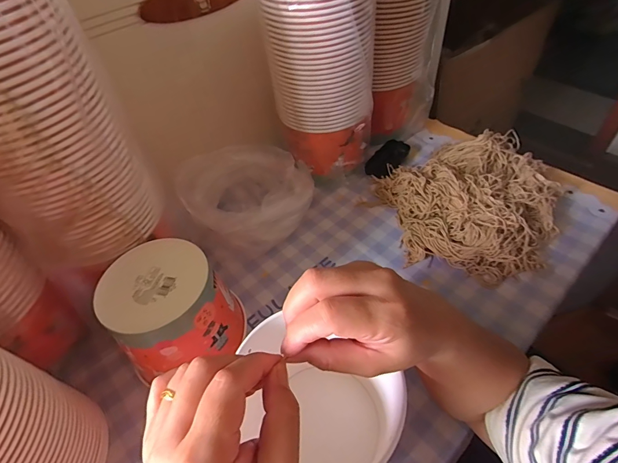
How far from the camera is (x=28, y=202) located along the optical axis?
348mm

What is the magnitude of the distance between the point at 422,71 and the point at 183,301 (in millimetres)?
597

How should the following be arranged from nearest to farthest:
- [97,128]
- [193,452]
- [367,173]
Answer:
[193,452] < [97,128] < [367,173]

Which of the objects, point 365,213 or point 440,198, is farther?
point 365,213

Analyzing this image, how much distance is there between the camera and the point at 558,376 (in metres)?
0.327

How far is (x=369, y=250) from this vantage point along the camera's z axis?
586 mm

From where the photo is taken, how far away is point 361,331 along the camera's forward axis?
19.6 centimetres

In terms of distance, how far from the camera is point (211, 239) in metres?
0.598

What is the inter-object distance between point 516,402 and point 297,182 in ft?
1.449

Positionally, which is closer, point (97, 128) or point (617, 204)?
point (97, 128)

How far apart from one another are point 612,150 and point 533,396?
2.431m

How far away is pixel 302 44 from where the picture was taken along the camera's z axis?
48.8cm

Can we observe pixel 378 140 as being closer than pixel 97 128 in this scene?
No

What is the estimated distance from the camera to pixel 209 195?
1.990 feet

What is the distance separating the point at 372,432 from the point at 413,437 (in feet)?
0.153

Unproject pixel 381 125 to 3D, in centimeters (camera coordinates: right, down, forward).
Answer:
(15.3, -22.3, 74.8)

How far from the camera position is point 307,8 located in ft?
1.478

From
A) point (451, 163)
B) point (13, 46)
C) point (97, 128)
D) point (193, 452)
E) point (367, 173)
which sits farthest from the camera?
point (367, 173)

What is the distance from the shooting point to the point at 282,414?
0.194 metres

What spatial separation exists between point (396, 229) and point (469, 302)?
168mm

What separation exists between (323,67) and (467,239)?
335 millimetres

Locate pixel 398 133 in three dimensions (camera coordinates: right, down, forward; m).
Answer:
(0.194, -0.212, 0.770)

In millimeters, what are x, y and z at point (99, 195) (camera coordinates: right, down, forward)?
(-228, -39, 386)
